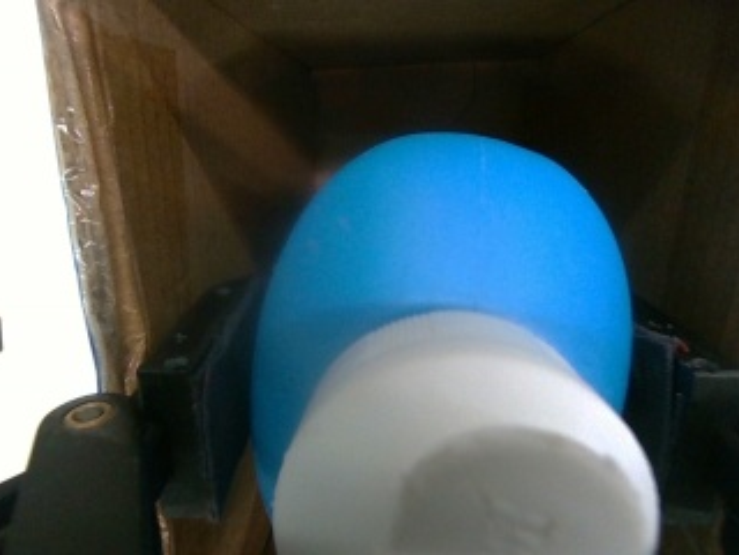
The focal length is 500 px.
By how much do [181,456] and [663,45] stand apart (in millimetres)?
118

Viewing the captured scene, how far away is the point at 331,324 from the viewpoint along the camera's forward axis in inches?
2.90

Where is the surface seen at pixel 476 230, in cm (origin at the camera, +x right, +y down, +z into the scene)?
(1.6, -0.7, 7.3)

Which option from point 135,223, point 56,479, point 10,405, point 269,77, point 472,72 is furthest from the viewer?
point 10,405

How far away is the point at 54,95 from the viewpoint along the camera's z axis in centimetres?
6.1

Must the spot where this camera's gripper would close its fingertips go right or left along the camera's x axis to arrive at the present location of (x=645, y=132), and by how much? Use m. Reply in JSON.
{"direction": "right", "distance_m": 0.042}

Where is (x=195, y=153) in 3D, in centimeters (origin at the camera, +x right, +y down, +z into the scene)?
(-3.4, -2.4, 9.7)

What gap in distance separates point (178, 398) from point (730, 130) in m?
0.09

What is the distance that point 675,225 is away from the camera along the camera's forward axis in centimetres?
9.3

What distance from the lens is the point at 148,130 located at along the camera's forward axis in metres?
0.08

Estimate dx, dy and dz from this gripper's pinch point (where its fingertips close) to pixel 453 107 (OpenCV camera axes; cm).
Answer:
(2.8, -8.1, 10.2)

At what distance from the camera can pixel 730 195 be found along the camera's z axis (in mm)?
79

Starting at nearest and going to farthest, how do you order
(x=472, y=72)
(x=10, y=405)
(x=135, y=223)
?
1. (x=135, y=223)
2. (x=472, y=72)
3. (x=10, y=405)

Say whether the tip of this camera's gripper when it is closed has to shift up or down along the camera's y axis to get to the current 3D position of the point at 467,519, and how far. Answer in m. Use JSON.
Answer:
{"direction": "down", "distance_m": 0.016}

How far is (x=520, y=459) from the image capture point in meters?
0.05

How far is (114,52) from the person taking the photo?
0.07m

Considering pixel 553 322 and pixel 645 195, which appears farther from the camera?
pixel 645 195

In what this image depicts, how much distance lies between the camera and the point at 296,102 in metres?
0.18

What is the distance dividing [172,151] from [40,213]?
0.723 ft

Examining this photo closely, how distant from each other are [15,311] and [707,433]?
32.0 cm

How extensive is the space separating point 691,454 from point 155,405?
7.4 cm

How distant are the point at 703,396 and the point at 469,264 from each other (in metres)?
0.04

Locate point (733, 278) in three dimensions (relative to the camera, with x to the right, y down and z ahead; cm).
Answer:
(5.7, 0.0, 7.8)

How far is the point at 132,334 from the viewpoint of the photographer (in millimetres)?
66

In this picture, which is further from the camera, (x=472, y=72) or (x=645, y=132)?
(x=472, y=72)

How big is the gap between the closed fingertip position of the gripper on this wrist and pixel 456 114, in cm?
13.2
